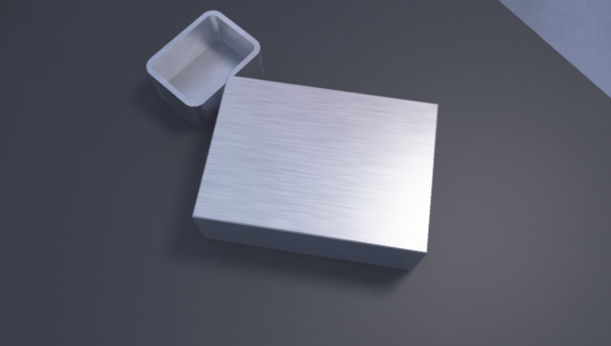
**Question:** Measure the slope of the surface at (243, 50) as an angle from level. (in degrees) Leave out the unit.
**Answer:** 90

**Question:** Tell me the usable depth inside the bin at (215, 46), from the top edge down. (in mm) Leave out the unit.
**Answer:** 31

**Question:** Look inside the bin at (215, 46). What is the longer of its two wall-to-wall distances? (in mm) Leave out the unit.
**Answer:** 62

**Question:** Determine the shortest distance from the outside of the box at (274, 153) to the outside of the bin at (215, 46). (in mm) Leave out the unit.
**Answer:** 4

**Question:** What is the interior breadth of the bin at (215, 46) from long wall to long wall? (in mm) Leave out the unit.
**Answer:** 46

